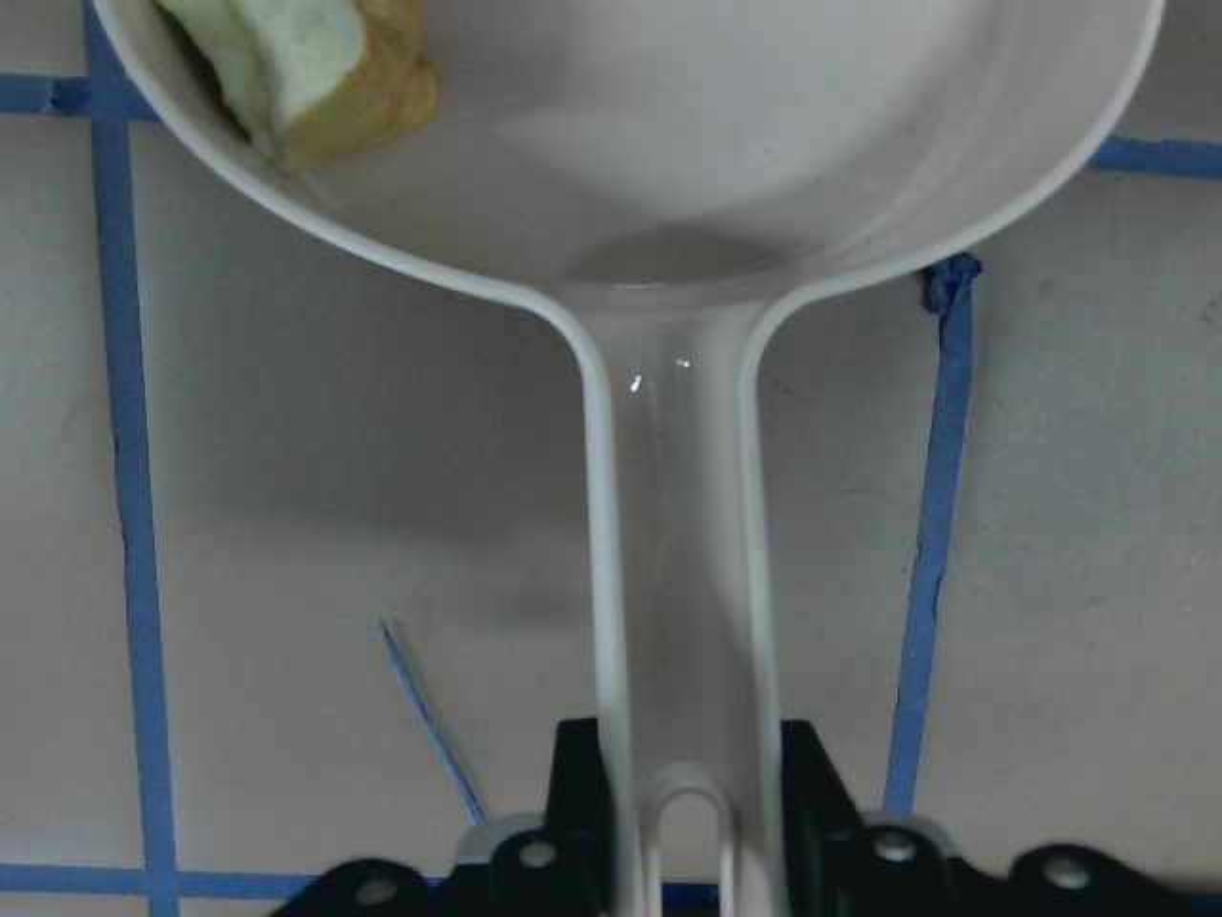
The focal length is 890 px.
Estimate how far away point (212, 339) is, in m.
0.250
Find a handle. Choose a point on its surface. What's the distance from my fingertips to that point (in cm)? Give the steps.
Where the fingertips would meet: at (684, 779), depth: about 16.0 cm
Handle: at (690, 717), depth: about 15.6 cm
Ahead = object depth - fingertip depth = 15.6 - 16.0 = -0.4 cm
Right of the fingertips: about 0.1 cm
Down from the fingertips: about -1.2 cm
Straight-line distance = sqrt(ahead^2 + right^2 + down^2) = sqrt((-0.4)^2 + 0.1^2 + (-1.2)^2) = 1.3 cm
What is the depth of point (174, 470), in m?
0.257
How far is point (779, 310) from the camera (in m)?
0.169
